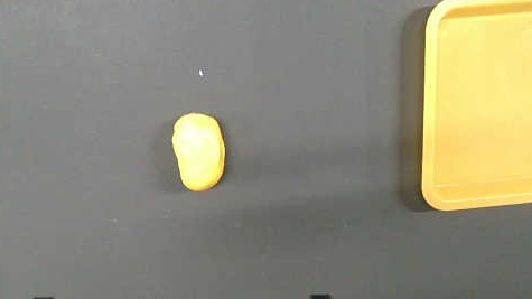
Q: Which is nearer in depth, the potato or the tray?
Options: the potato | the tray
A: the potato
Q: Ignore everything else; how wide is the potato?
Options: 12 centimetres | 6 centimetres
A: 6 centimetres
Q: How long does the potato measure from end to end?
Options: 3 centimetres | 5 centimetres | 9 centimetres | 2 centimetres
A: 9 centimetres
